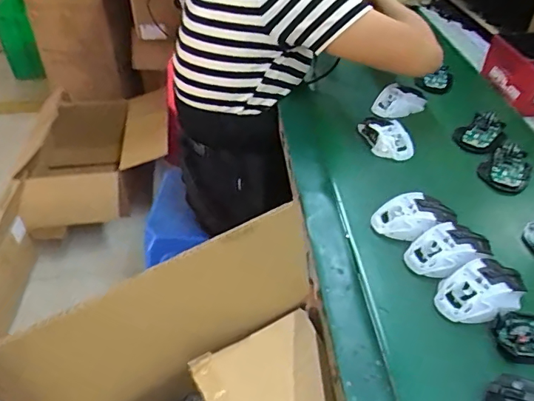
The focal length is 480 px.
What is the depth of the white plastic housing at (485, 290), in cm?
57.1
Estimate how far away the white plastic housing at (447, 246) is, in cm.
61.6
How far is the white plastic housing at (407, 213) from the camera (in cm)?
66.4
